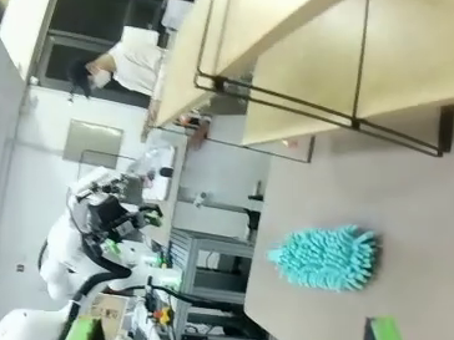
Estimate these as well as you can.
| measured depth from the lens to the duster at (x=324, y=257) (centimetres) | 74 |
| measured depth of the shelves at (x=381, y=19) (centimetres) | 49 |
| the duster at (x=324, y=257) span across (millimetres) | 106 |
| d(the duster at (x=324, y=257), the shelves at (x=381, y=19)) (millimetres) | 402 |
